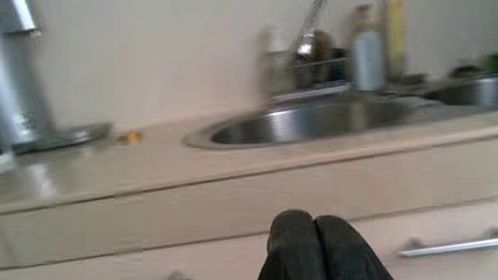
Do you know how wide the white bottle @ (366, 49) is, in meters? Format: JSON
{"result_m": 0.075}
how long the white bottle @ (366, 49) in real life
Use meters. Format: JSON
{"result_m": 0.184}
